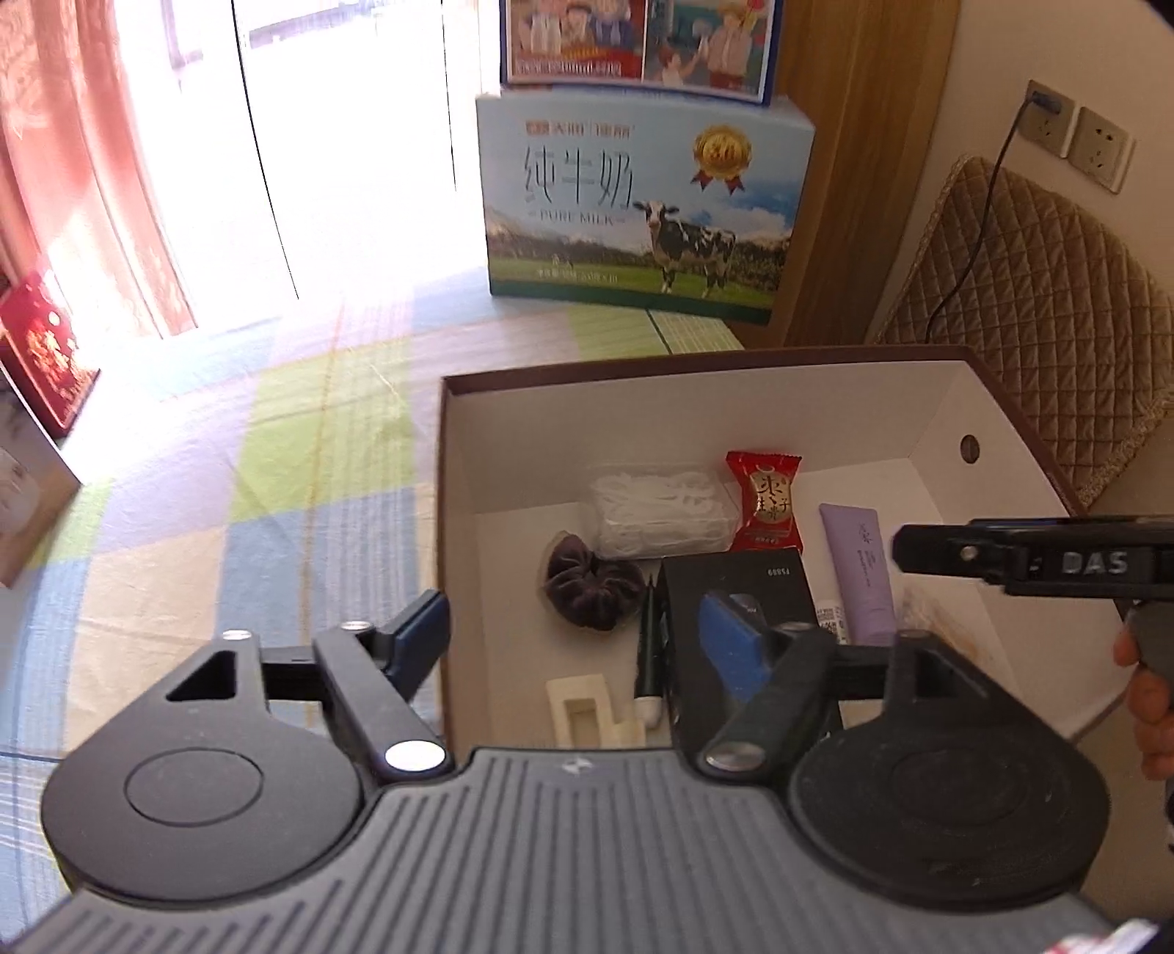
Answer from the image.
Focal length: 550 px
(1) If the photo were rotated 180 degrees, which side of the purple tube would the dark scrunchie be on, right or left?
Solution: Right
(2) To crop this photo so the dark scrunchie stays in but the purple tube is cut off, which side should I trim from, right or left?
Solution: Right
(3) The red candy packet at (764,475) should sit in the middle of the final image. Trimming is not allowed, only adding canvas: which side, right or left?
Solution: Right
